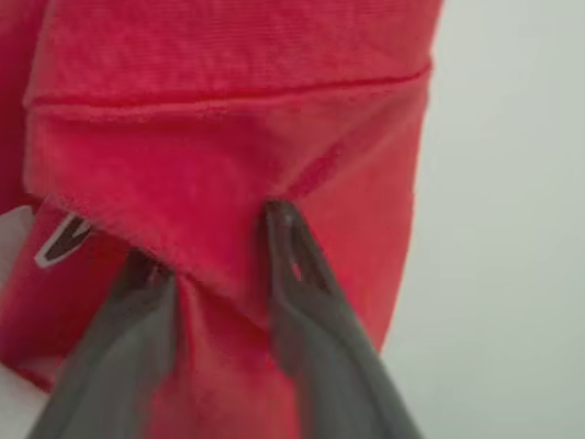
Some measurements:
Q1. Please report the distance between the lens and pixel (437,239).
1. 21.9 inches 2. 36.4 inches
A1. 1

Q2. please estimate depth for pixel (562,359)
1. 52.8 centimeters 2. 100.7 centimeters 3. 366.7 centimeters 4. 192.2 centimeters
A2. 1

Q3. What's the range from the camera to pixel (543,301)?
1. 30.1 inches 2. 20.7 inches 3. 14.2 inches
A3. 2

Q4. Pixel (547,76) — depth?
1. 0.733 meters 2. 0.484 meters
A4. 2

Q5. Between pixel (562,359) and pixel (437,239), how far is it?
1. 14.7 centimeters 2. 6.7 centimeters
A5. 1

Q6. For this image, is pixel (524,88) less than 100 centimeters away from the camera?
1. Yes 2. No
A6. 1

